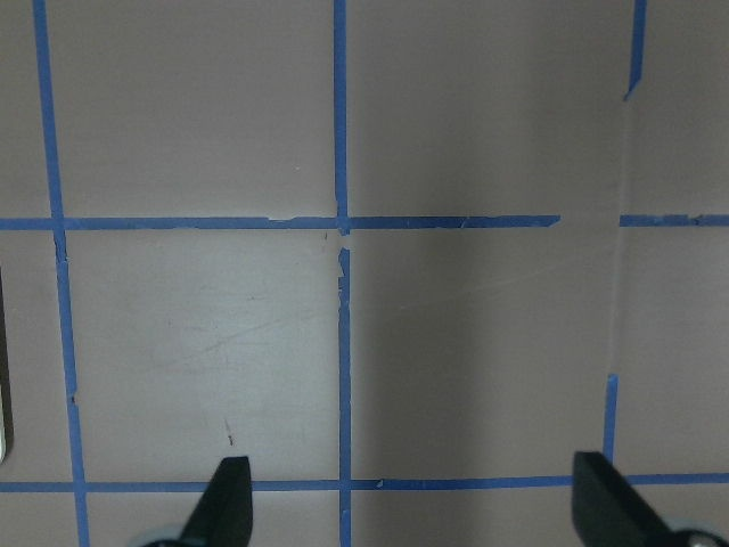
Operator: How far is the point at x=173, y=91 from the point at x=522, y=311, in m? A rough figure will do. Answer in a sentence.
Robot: Going straight from the point at x=173, y=91 to the point at x=522, y=311 covers 0.35 metres.
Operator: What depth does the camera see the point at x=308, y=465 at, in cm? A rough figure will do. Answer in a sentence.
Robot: The distance from the camera to the point at x=308, y=465 is 48 centimetres.
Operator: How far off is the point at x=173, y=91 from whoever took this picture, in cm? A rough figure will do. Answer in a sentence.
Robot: The camera is separated from the point at x=173, y=91 by 43 centimetres.
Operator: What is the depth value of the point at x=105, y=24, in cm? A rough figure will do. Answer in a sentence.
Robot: The camera is separated from the point at x=105, y=24 by 42 centimetres.
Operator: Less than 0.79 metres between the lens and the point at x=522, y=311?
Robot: Yes
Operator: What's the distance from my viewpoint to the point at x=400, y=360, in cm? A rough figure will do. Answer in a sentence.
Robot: Along the camera's viewing axis, the point at x=400, y=360 is 47 centimetres out.
